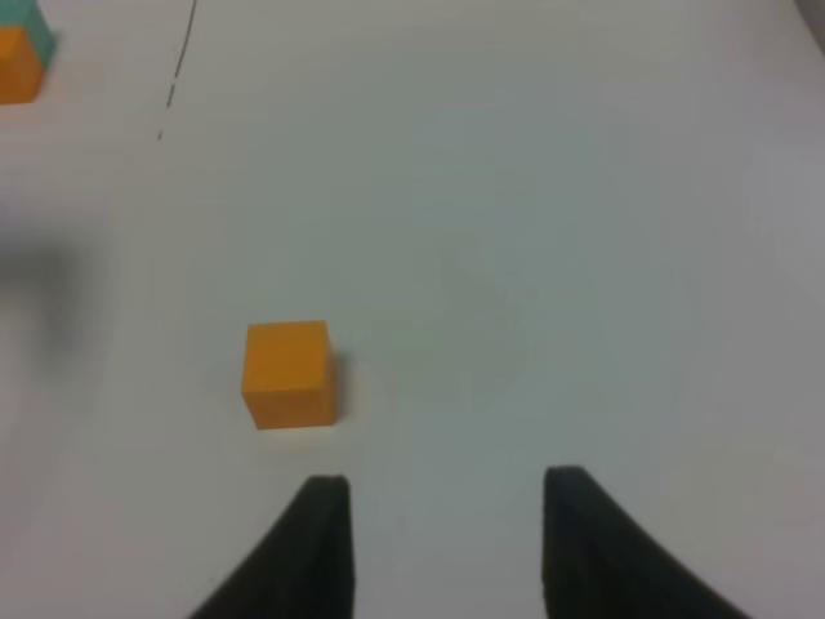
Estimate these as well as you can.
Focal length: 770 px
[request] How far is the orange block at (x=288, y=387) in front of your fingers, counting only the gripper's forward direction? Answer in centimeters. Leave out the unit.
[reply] 23.0
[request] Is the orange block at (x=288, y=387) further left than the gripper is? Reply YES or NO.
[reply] YES
